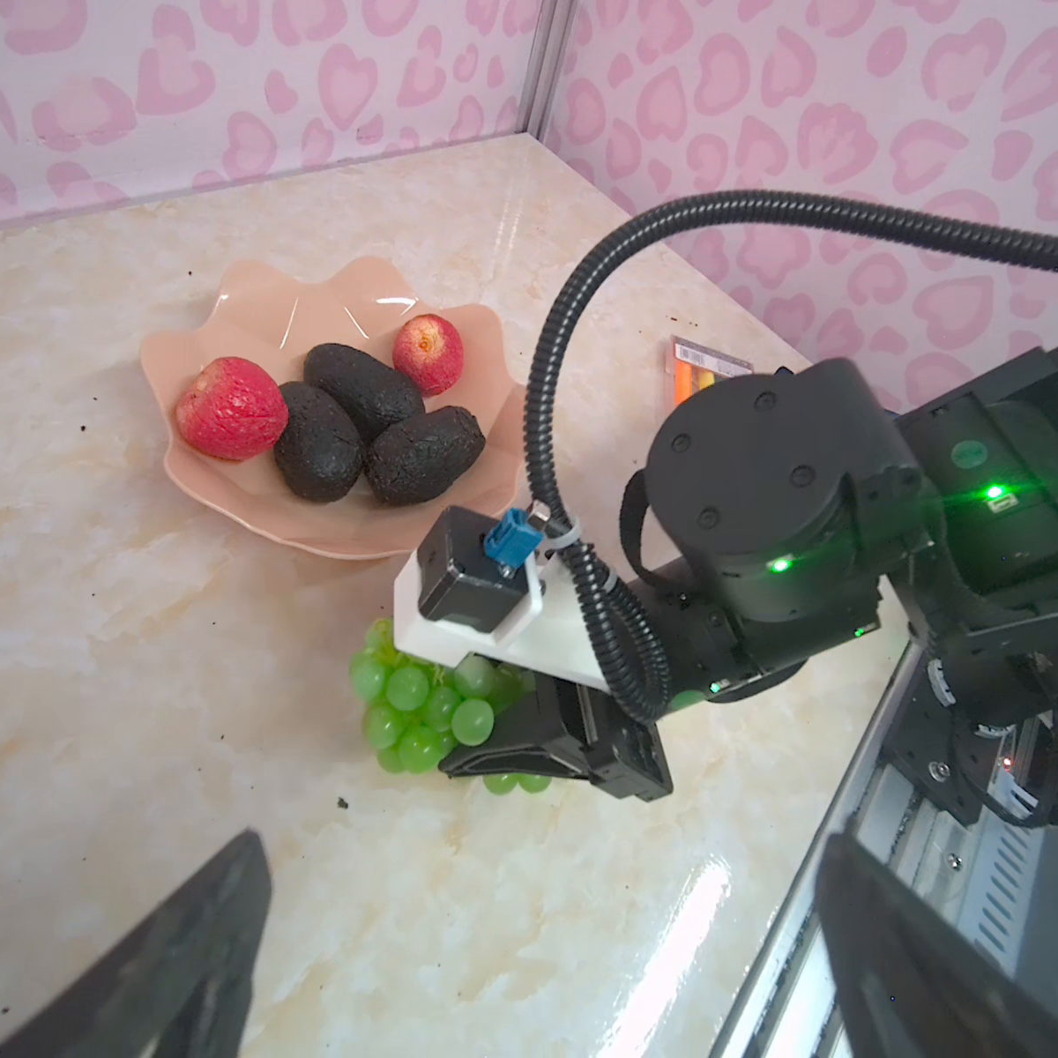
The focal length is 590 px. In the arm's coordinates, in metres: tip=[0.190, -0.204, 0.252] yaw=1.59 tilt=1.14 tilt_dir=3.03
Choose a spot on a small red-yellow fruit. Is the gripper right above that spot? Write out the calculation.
Small red-yellow fruit: pixel (428, 343)
Where the gripper would land: (393, 966)
Error right in the image ≈ -0.028 m, after correcting for the viewing angle (in raw pixels, the point is right of the landing spot)
Error up in the image ≈ 0.339 m
Image right, in the arm's axes = (cos(yaw), sin(yaw)) = (cos(1.59), sin(1.59)) = (-0.019, 1.000)
Image up, in the arm's axes = (-sin(yaw), cos(yaw)) = (-1.000, -0.019)
Move = error right × image right + error up × image up = -0.028 × (-0.019, 1.000) + 0.339 × (-1.000, -0.019) = (-0.338, -0.034) m
Goal = tip + move = (0.190, -0.204) + (-0.338, -0.034) = (-0.148, -0.238) m
Distance to move = √((-0.338)² + (-0.034)²) = 0.340 m
Lined up (within 0.02 m)? 0.340 ≥ 0.02, so no
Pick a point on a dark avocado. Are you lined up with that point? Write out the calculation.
Dark avocado: pixel (428, 450)
Where the gripper would land: (393, 966)
Error right in the image ≈ -0.017 m, after correcting for the viewing angle (in raw pixels, the point is right of the landing spot)
Error up in the image ≈ 0.257 m
Image right, in the arm's axes = (cos(yaw), sin(yaw)) = (cos(1.59), sin(1.59)) = (-0.019, 1.000)
Image up, in the arm's axes = (-sin(yaw), cos(yaw)) = (-1.000, -0.019)
Move = error right × image right + error up × image up = -0.017 × (-0.019, 1.000) + 0.257 × (-1.000, -0.019) = (-0.257, -0.022) m
Goal = tip + move = (0.190, -0.204) + (-0.257, -0.022) = (-0.067, -0.226) m
Distance to move = √((-0.257)² + (-0.022)²) = 0.258 m
Lined up (within 0.02 m)? 0.258 ≥ 0.02, so no
